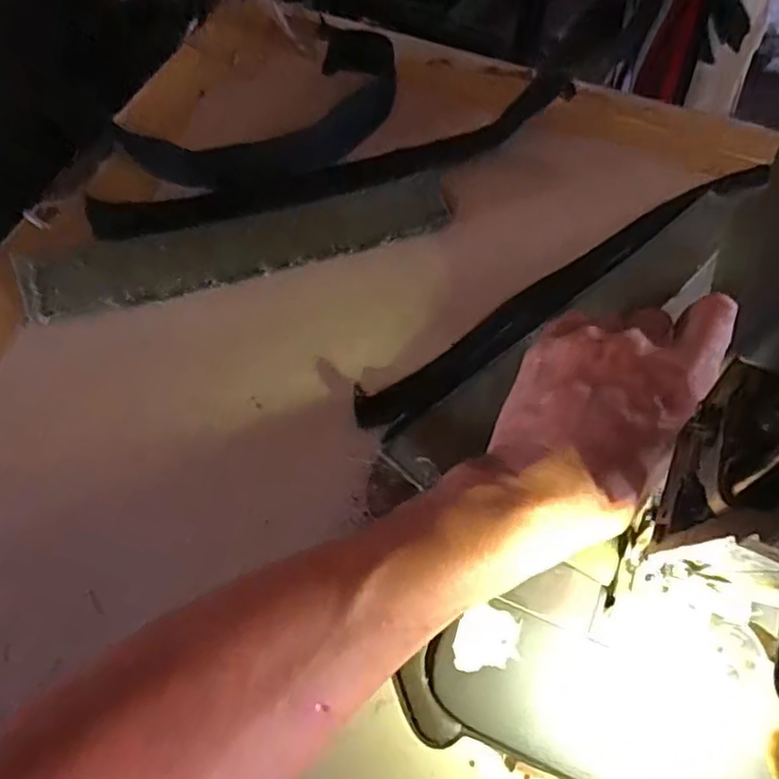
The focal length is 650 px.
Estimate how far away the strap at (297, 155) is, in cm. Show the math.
Endpoints: (84, 201), (572, 81)
Actual size: about 30.7 cm
Apparent size = sqrt((572 - 84)^2 + (201 - 81)^2) = 503 px
Depth = focal length * actual size / apparent size = 650 * 30.7 / 503 = 39.7 cm
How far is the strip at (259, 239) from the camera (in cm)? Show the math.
Endpoints: (21, 292), (447, 206)
Actual size: about 24.2 cm
Apparent size = sqrt((447 - 21)^2 + (292 - 206)^2) = 435 px
Depth = focal length * actual size / apparent size = 650 * 24.2 / 435 = 36.2 cm
